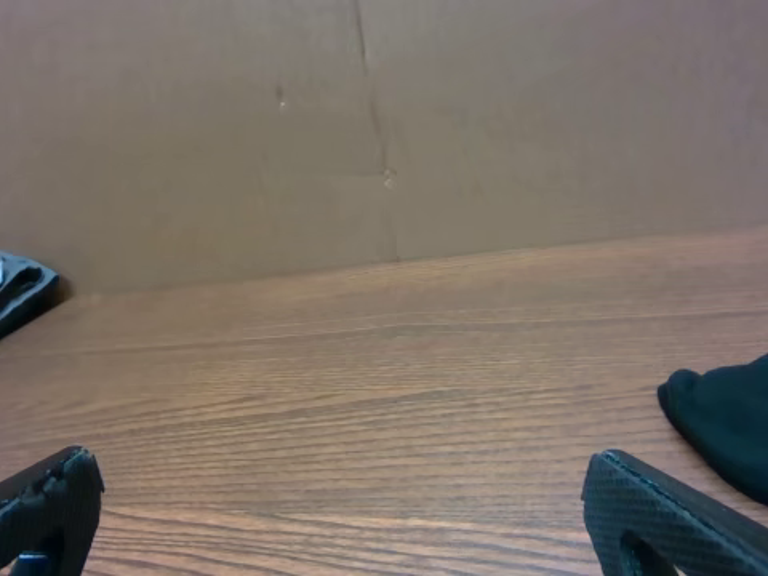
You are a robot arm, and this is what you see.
From the jaws, how far left or right is the black cloth @ (764, 415)?
=> Seen from the wrist camera, the black cloth @ (764, 415) is offset from the fingertips by 24.3 centimetres right.
What advance is still needed to bring the fingertips level with the black cloth @ (764, 415)?
=> The along-axis distance from the fingertips to the black cloth @ (764, 415) works out to 16.9 centimetres.
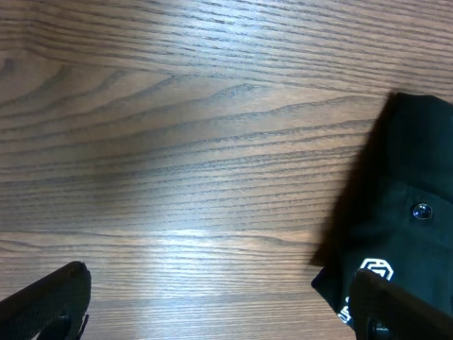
From the jaws, how far left or right is the black cloth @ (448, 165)?
=> Seen from the wrist camera, the black cloth is offset from the fingertips by 15.1 centimetres right.
What advance is still needed to bring the fingertips level with the black cloth?
=> The along-axis distance from the fingertips to the black cloth works out to 11.2 centimetres.
